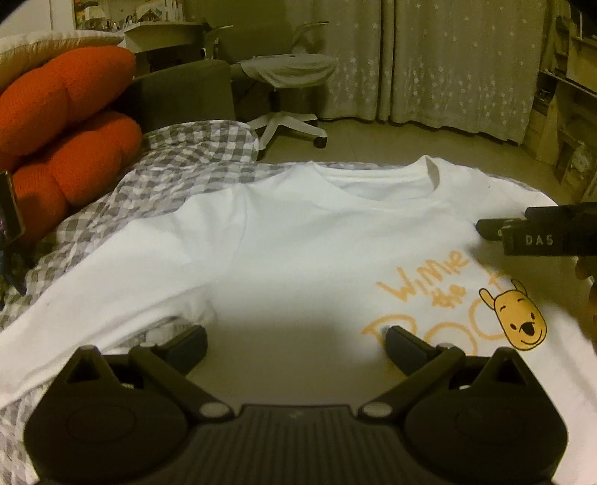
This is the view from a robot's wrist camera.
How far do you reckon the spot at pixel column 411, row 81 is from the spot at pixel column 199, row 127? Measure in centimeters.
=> 151.6 cm
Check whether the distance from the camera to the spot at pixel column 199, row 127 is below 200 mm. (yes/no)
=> no
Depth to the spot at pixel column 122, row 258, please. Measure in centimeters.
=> 19.9 cm
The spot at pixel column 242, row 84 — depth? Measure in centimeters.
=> 124.7 cm
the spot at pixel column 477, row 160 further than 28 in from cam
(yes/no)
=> yes
